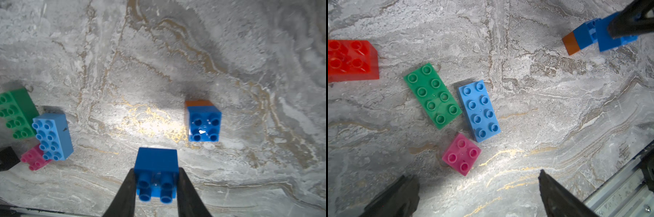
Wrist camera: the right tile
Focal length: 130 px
the green long brick at (433, 96) ↔ the light blue long brick at (479, 110) distance (centimetres): 5.3
the pink square brick at (461, 154) real width (centimetres): 3.2
